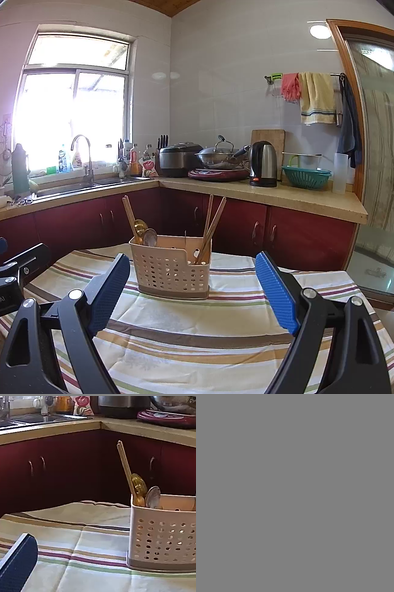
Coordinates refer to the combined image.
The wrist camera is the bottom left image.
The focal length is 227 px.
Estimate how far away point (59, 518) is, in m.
0.608
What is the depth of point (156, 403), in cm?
114.1
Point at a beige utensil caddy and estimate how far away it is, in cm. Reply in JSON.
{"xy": [174, 536], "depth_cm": 39.6}
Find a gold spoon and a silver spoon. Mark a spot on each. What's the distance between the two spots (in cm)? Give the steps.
Gold spoon: at (139, 485), depth ≈ 42.3 cm
Silver spoon: at (153, 497), depth ≈ 42.3 cm
Gap in the image plane ≈ 3.4 cm
Depth gap = 42.3 - 42.3 = 0.0 cm
Distance = √(gap in the image plane² + depth gap²) = √(3.4² + 0.0²) = 3.4 cm
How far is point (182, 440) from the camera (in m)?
0.872
